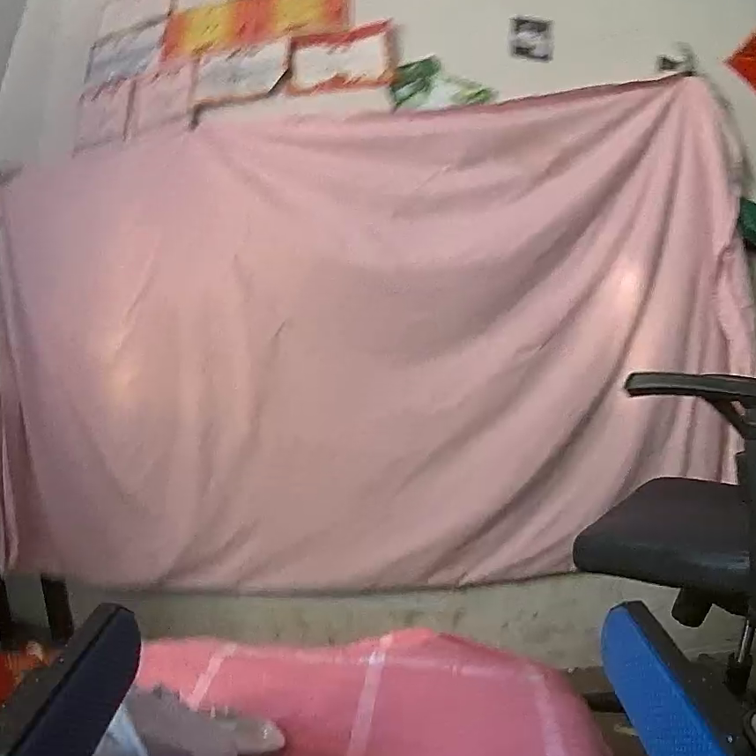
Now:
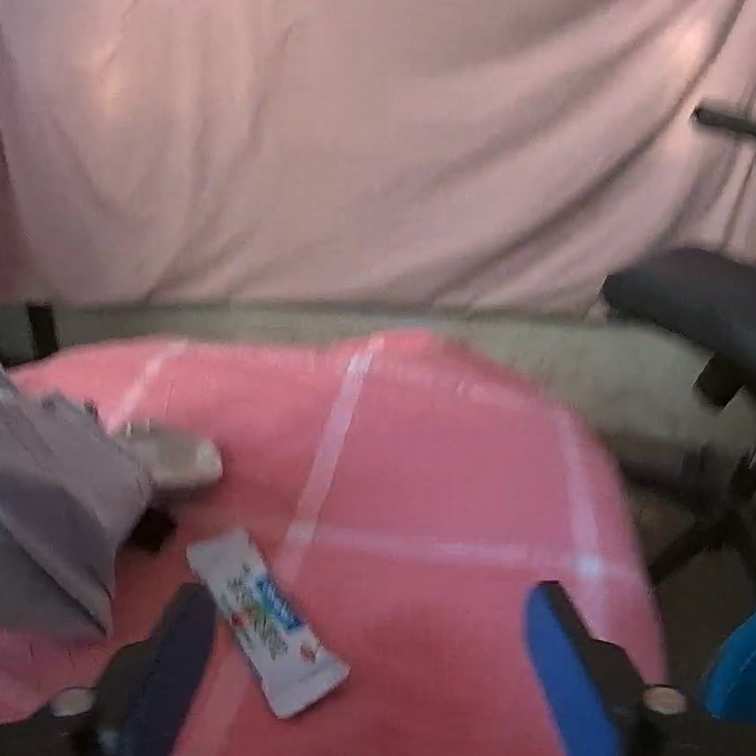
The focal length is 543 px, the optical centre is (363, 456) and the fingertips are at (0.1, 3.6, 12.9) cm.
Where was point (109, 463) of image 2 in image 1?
[210, 736]
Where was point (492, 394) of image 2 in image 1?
[479, 669]
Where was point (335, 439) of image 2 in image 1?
[365, 715]
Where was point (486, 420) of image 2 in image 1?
[477, 689]
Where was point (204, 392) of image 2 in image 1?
[259, 684]
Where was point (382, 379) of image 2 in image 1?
[395, 668]
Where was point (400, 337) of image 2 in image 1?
[405, 635]
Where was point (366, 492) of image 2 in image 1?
[394, 749]
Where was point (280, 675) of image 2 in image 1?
out of view
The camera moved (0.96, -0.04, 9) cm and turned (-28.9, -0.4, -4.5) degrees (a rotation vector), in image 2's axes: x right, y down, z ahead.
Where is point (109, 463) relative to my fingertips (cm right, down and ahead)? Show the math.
In image 1: (210, 736)
Lens distortion: noticeable, but triangulation still works here
Corrected for the turn = (210, 736) rotated by (28.9, 0.4, 4.5) degrees = (221, 430)
Disparity in x = 221 - 109 = 112 px
Pixels from centre = 221 - 363 = -142 px
Depth = (focal length * move right - pixels from centre * move ahead) / disparity = (543 * 0.96 - (-142) * 9) / 112 = (521.28 - (-1278)) / 112 = 1799.28 / 112 = 16.1 cm
Right of the camera ~ -8.2 cm
Down from the camera ~ 0.2 cm
Offset = (right, down, depth) - fingertips = (-8.2, 0.2, 16.1) - (0.1, 3.6, 12.9) = (-8.3, -3.4, 3.2) cm
Would closing now pinch that exact spot? no
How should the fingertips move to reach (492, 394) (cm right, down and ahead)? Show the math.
In image 1: (479, 669)
Lens distortion: too large to triangulate
Depth ~ 25.3 cm
Right of the camera = (x - centre x) * depth / focal length = (492 - 363) * 25.3 / 543 = 6.0 cm
Down from the camera = (y - centre y) * depth / focal length = (394 - 456) * 25.3 / 543 = -2.9 cm
Offset = (right, down, depth) - fingertips = (6.0, -2.9, 25.3) - (0.1, 3.6, 12.9) = (5.9, -6.5, 12.4) cm
Would closing now pinch that exact spot? no
